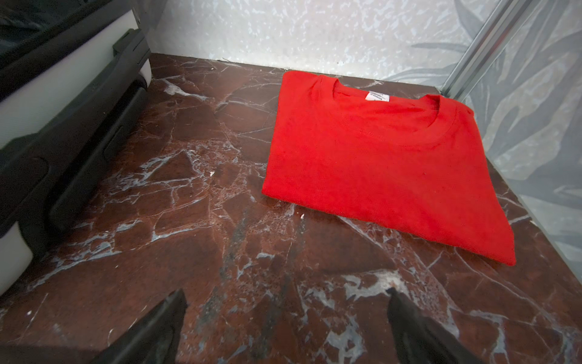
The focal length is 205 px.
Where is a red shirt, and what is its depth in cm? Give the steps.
Pixel: (377, 164)
Edge pixels: (275, 123), (492, 185)
Size in pixels = √((492 - 275)² + (185 - 123)²) = 226 px
Physical size ≈ 24.8 cm
Distance = focal length × physical size / size in pixels = 205 × 24.8 / 226 = 22.5 cm
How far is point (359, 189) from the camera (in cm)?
20.1
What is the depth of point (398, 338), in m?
0.085
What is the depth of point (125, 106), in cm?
20.9
